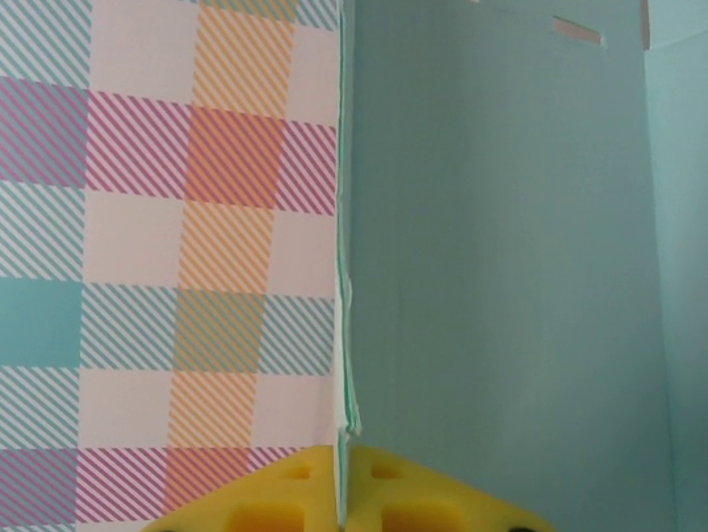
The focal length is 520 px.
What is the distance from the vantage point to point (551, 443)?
0.123 metres

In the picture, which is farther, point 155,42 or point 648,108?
point 155,42

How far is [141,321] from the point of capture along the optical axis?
0.503m

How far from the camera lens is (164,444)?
1.754 ft

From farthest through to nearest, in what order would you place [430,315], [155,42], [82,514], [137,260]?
[82,514], [137,260], [155,42], [430,315]

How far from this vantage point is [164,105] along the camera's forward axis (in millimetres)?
470

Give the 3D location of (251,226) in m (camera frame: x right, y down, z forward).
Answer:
(-0.102, -0.039, 0.513)

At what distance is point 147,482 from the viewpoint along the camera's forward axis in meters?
0.538

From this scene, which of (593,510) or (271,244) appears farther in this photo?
(271,244)

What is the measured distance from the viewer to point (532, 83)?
0.133 meters

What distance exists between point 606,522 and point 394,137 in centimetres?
10.7

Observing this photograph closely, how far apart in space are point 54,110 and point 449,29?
43.6cm

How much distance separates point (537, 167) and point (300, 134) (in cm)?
40.3

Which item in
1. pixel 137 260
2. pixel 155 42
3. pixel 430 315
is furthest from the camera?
pixel 137 260

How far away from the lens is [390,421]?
11.3cm

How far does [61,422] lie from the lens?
0.501m

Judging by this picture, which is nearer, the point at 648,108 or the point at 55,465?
the point at 648,108

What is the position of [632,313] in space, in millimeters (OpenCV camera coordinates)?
(71, 12, 134)

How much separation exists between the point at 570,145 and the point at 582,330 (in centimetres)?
4.7

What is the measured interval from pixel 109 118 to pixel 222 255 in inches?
6.30

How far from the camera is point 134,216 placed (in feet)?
1.580

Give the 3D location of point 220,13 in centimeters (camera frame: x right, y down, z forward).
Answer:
(-12.1, -22.8, 46.7)
